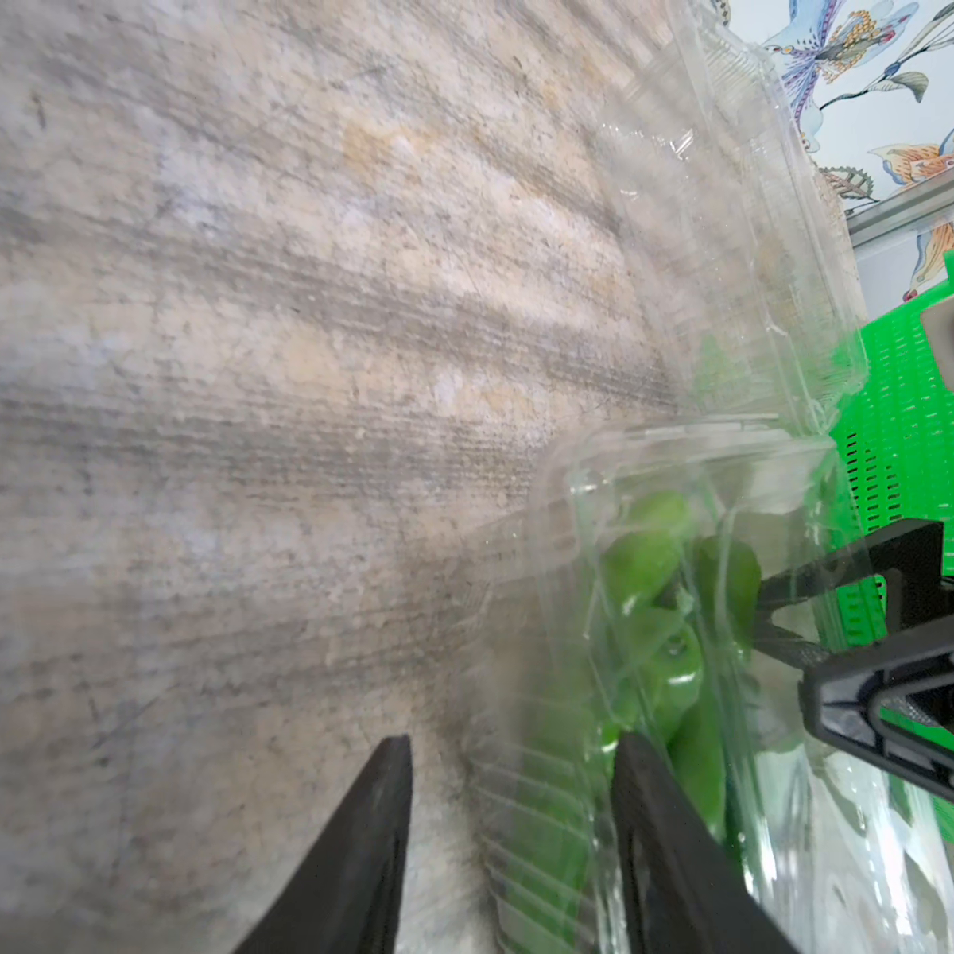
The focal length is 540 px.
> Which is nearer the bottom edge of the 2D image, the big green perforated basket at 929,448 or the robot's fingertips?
The robot's fingertips.
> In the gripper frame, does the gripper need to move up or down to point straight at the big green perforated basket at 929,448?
Down.
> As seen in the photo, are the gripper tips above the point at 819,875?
Yes.
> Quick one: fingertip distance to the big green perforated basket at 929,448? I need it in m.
0.333 m.
